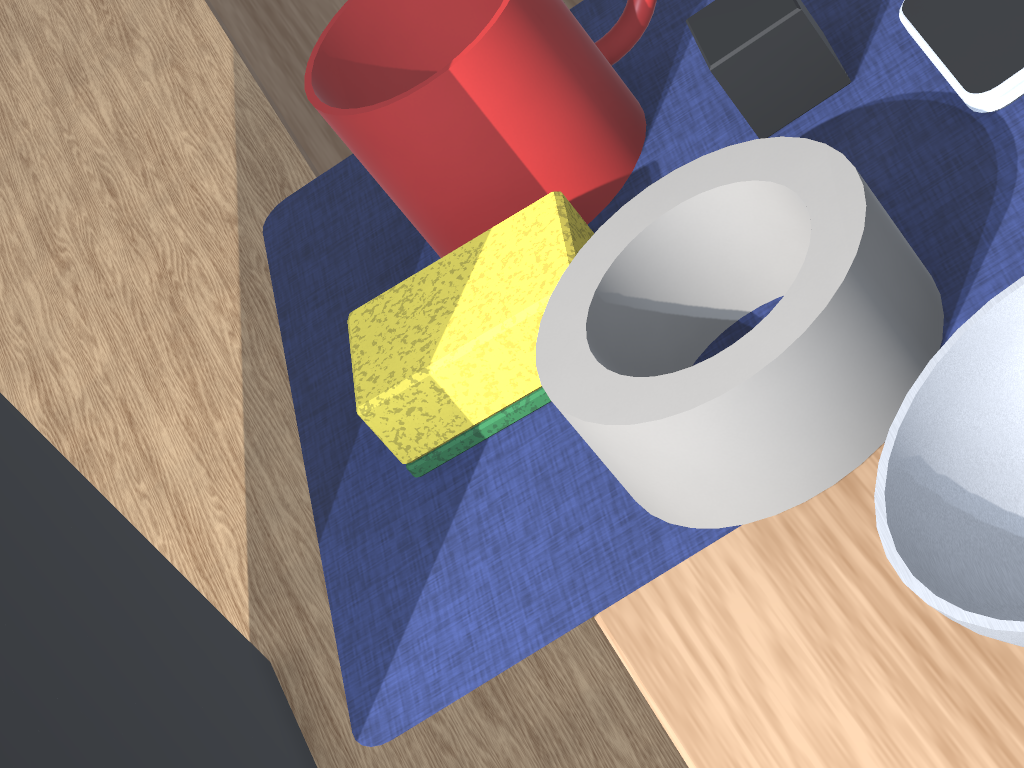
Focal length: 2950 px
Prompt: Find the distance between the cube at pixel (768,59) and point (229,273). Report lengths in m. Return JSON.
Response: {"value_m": 1.840}

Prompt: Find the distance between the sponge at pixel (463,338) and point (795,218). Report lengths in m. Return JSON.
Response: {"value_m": 0.118}

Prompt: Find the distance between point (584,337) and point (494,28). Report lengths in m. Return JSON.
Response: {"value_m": 0.138}

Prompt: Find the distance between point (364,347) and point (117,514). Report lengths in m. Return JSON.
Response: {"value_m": 1.266}

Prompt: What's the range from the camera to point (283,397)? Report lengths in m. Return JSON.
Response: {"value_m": 2.568}

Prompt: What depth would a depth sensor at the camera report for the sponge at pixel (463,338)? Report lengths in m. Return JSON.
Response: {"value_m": 0.933}

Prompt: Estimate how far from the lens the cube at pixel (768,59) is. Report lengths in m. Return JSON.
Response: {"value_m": 0.959}

